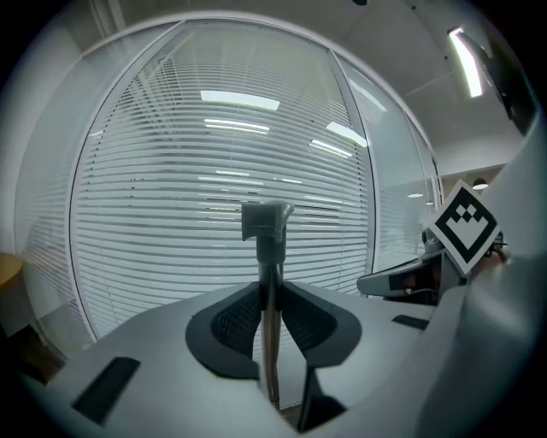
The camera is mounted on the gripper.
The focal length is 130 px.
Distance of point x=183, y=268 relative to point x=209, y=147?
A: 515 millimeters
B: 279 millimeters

B

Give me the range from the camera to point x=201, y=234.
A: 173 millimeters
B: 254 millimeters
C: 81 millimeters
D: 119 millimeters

B

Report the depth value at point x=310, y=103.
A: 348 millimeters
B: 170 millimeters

A

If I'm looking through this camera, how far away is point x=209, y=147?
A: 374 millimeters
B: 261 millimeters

B

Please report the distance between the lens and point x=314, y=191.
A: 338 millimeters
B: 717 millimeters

A

